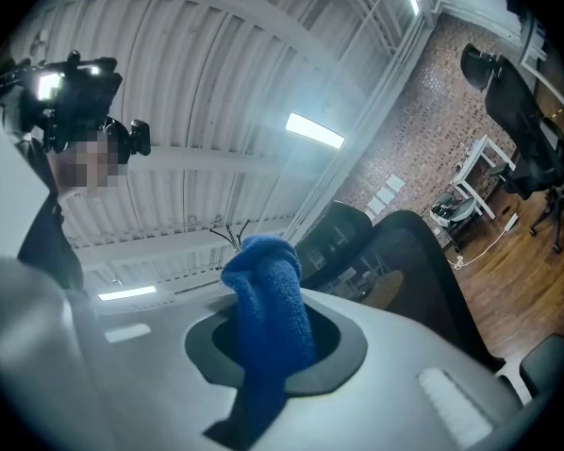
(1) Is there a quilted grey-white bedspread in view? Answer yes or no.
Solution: No
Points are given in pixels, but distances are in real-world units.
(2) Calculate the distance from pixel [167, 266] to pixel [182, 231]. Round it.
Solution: About 1.3 m
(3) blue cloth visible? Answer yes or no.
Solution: Yes
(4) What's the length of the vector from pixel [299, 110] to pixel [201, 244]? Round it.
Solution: About 2.8 m
